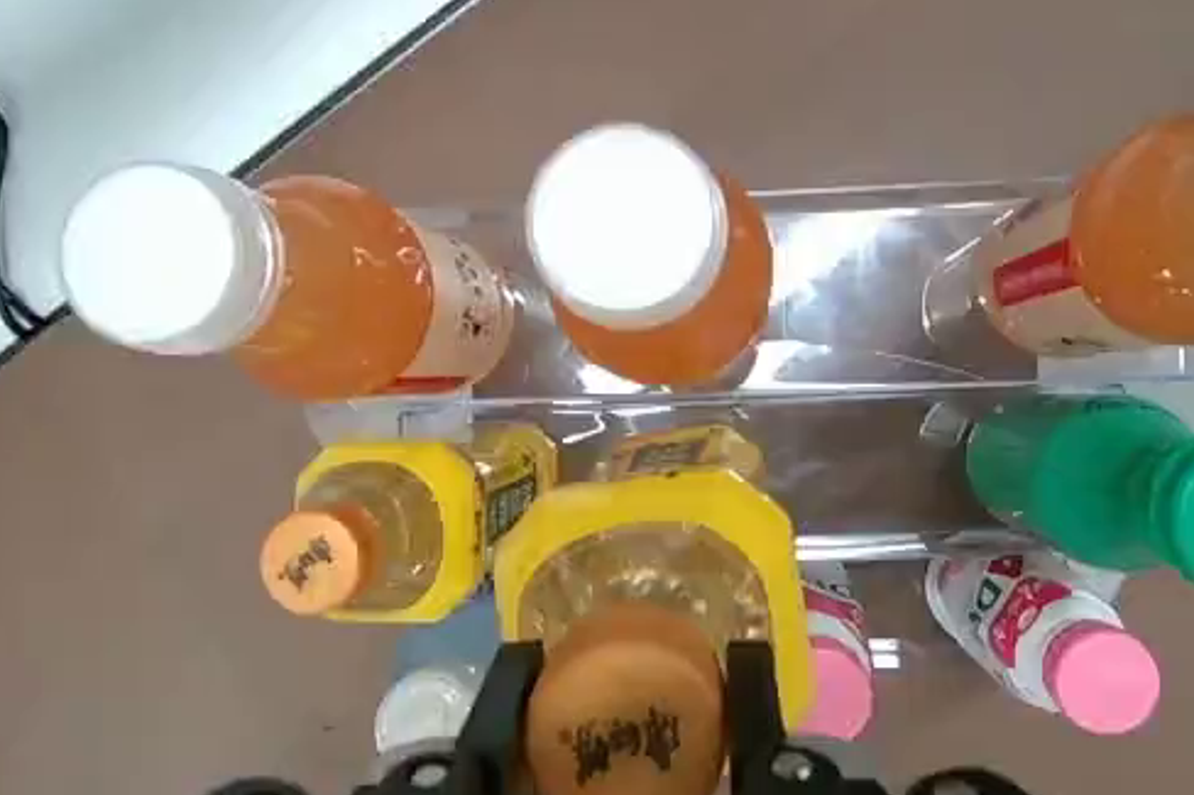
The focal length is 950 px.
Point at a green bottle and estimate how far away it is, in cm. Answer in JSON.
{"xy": [1107, 478], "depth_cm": 32.0}
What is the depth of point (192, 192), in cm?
19.1
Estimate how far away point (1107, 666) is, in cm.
35.7
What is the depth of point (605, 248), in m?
0.18
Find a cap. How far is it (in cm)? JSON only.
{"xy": [170, 248], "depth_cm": 19.1}
